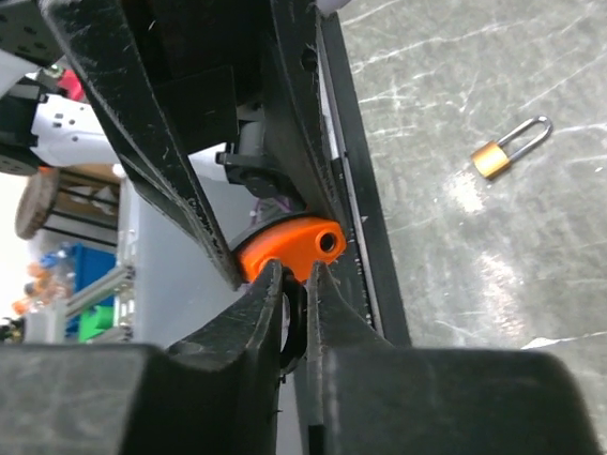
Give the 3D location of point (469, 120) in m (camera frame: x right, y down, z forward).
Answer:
(0.173, -0.112, 0.430)

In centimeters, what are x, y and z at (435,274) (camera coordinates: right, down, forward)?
(13.2, 4.7, 41.8)

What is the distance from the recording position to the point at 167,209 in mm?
197

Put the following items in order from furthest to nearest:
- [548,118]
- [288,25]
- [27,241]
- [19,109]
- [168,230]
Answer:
1. [27,241]
2. [168,230]
3. [19,109]
4. [548,118]
5. [288,25]

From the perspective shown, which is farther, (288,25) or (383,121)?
(383,121)

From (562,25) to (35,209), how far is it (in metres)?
2.082

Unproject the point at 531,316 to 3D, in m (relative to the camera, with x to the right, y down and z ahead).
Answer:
(0.193, 0.075, 0.351)

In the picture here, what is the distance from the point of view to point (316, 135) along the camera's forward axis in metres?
0.178

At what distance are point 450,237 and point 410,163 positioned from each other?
99 mm

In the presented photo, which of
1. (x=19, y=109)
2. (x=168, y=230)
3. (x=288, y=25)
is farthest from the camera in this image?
(x=168, y=230)

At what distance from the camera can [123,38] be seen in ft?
0.447

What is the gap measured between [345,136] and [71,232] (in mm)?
1980

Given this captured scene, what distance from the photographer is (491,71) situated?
0.424 meters

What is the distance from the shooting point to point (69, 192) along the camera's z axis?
2173 millimetres

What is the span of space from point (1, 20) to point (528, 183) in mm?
406

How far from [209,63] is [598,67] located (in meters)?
0.357

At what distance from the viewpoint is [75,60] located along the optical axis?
0.134 metres

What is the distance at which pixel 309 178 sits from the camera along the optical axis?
0.613ft

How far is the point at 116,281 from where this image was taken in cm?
82.7

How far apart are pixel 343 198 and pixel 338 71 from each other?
192 mm

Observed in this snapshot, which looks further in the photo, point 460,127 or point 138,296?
point 138,296

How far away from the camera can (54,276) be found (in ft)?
6.264

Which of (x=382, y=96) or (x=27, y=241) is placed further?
(x=27, y=241)
